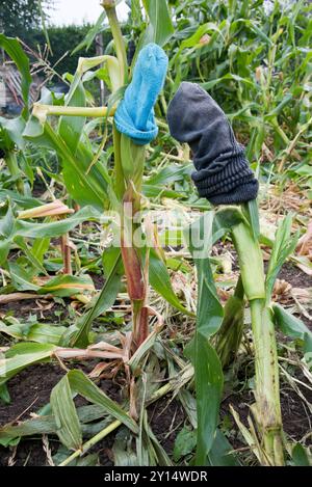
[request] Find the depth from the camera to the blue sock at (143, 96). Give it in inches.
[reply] 47 in
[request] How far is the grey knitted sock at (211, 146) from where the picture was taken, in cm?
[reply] 123 cm
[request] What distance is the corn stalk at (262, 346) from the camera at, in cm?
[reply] 120 cm
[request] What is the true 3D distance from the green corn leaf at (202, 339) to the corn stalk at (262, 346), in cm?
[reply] 11 cm
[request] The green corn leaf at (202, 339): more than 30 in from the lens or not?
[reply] yes
